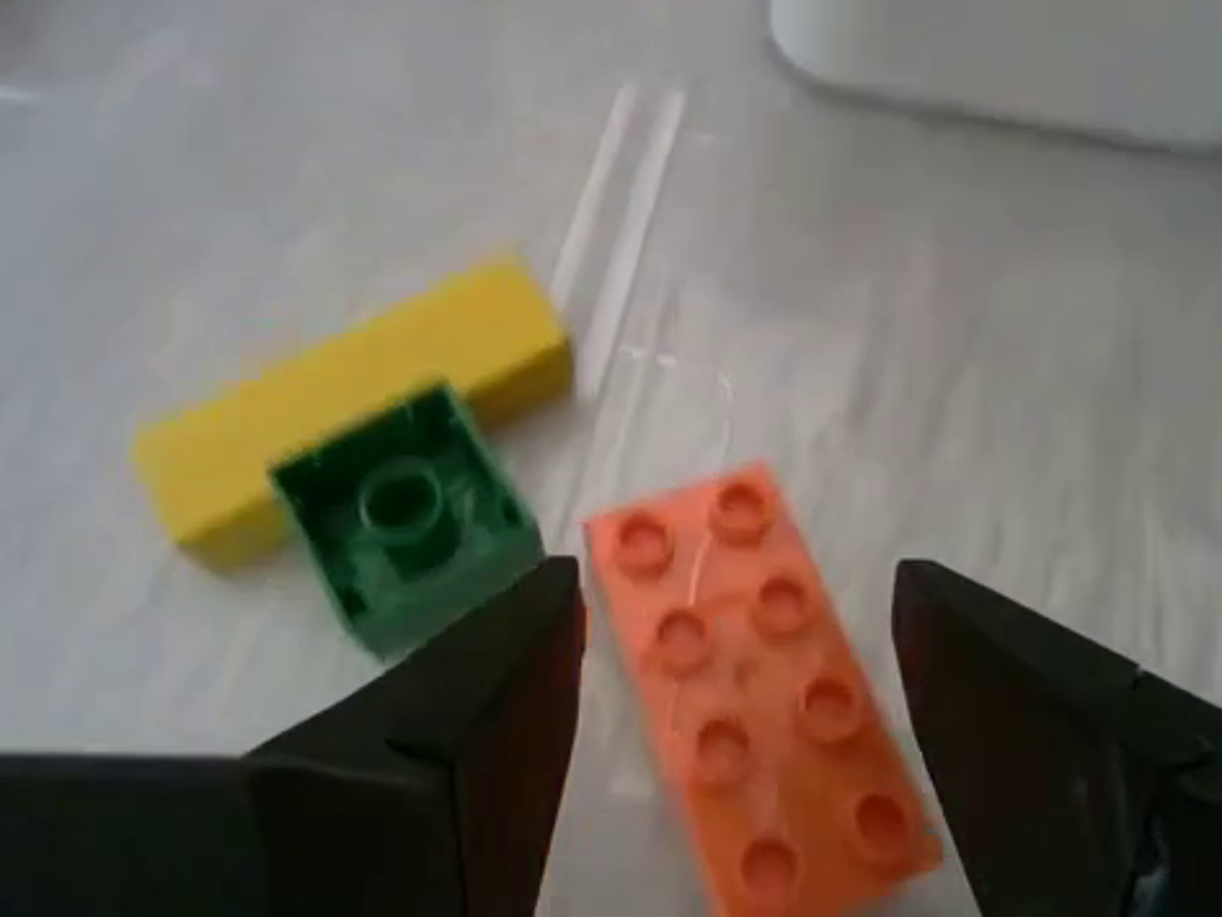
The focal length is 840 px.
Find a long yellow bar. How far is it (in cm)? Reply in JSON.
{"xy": [337, 401], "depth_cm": 14.2}
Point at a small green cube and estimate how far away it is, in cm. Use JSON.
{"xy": [406, 520], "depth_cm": 13.6}
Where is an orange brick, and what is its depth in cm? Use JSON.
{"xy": [755, 685], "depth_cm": 11.8}
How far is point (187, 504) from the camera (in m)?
0.136
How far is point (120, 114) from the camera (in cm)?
19.8
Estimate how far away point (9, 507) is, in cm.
15.3
